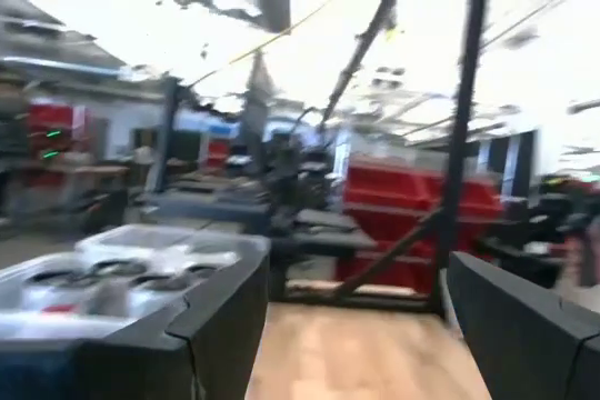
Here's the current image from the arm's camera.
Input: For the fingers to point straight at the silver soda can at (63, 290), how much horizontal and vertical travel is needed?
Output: 23.7 cm to the left, then 11.9 cm down
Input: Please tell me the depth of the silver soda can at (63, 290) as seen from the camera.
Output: Roughly 30.6 cm
